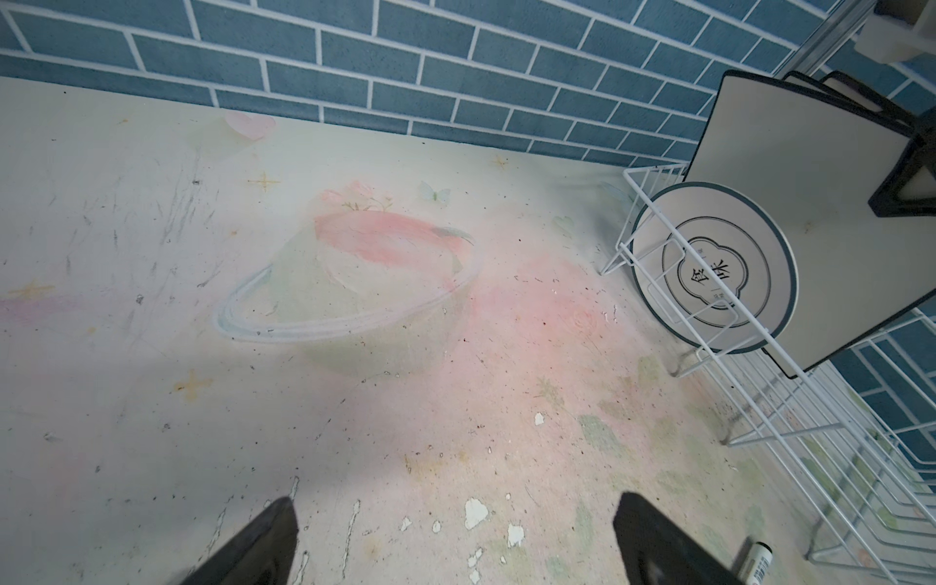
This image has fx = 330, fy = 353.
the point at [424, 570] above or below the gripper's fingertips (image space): below
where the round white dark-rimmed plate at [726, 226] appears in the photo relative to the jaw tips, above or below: above
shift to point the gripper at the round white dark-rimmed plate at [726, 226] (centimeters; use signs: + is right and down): (27, -2)
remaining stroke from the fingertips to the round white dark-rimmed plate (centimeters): 26
